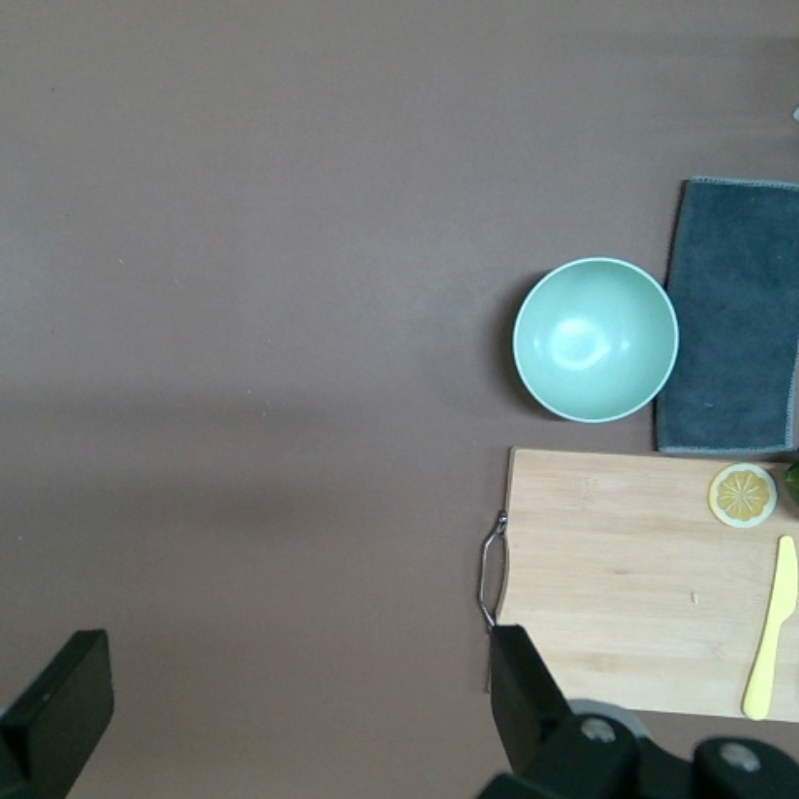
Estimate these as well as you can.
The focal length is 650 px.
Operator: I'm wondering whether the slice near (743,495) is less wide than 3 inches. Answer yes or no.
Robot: Yes.
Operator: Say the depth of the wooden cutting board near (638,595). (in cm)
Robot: I'd say 58.1 centimeters.
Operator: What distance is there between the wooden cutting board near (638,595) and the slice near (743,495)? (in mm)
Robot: My estimate is 128 millimeters.
